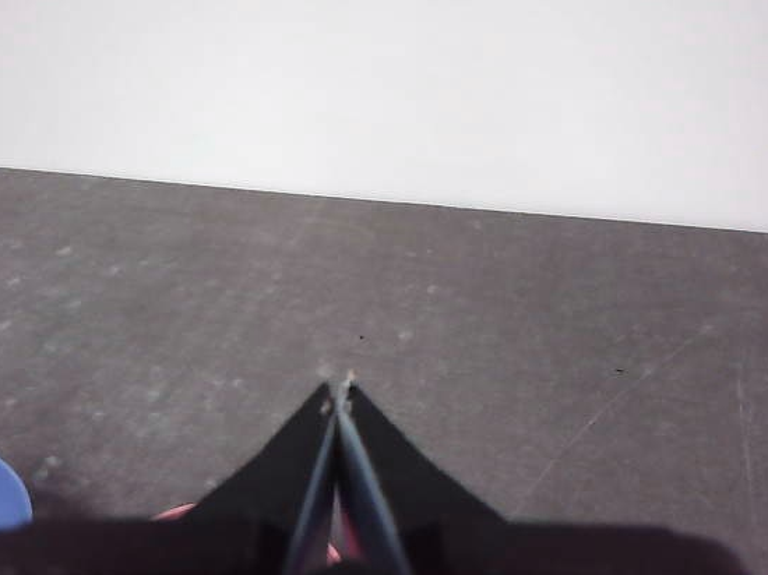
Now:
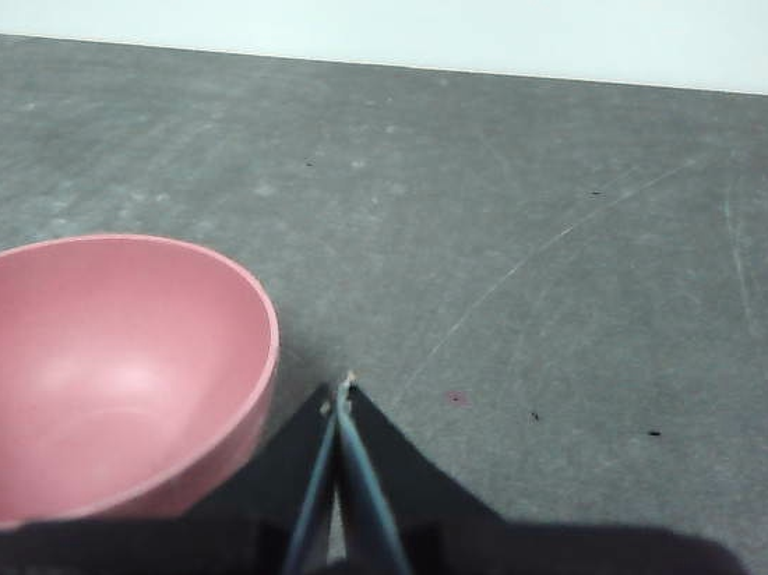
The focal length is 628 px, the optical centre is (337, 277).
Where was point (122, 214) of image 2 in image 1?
[206, 404]
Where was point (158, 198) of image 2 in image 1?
[235, 384]
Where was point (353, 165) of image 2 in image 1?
[401, 337]
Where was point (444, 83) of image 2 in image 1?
[478, 225]
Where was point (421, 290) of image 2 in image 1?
hidden
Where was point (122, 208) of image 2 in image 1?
[206, 397]
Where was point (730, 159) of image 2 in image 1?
[744, 324]
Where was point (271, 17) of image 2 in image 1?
[319, 162]
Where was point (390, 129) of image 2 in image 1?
[431, 289]
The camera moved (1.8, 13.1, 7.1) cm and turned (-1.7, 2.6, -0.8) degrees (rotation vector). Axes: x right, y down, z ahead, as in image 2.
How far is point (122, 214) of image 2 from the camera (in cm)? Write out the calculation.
Same point in image 1: (206, 404)
Lens distortion: small
Corrected for the turn = (206, 404) rotated by (1.7, -2.6, 0.8) degrees = (175, 384)
Disparity in y = 384 - 214 = 170 px
Pixels from centre = 384 - 277 = 107 px
Depth = (focal length · move down - pixels from centre · move ahead) / disparity = (628 · 13.1 - 107 · 7.1) / 170 = (8226.8 - 759.7) / 170 = 7467.1 / 170 = 43.9 cm
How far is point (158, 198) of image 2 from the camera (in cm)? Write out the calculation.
Same point in image 1: (235, 384)
Lens distortion: small
Corrected for the turn = (235, 384) rotated by (1.7, -2.6, 0.8) degrees = (205, 364)
Disparity in y = 364 - 198 = 166 px
Pixels from centre = 364 - 277 = 87 px
Depth = (focal length · move down - pixels from centre · move ahead) / disparity = (628 · 13.1 - 87 · 7.1) / 166 = (8226.8 - 617.7) / 166 = 7609.1 / 166 = 45.8 cm
